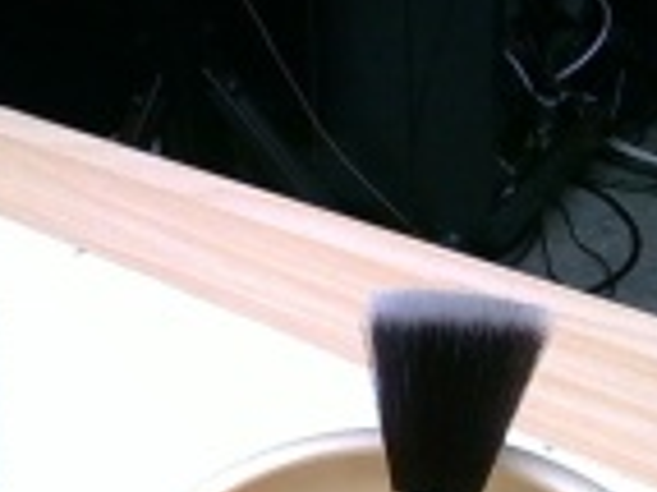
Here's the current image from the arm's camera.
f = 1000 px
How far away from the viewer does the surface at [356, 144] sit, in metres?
1.41 m
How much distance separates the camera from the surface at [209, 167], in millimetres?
1420 mm
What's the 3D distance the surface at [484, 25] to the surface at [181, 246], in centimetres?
90 cm
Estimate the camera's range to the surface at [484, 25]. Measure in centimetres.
125 cm
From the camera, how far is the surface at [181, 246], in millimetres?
425 mm
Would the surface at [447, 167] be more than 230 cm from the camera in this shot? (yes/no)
no
